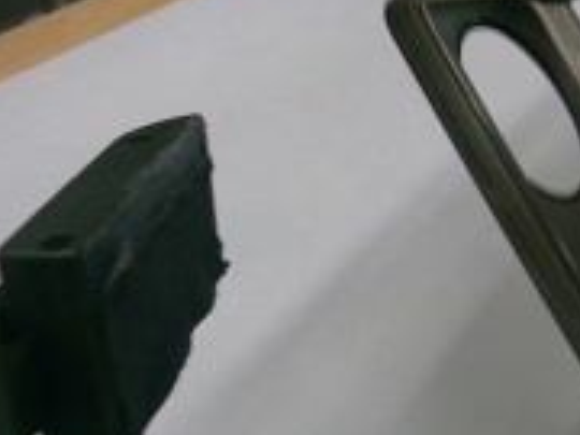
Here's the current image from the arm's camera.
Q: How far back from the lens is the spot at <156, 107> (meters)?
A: 0.403 meters.
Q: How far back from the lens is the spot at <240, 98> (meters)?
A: 0.403 meters.
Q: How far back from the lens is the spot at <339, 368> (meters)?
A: 0.260 meters.
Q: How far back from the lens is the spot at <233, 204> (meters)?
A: 0.335 meters.
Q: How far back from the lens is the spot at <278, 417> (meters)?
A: 0.248 meters.
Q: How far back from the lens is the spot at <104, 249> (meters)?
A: 0.076 meters.
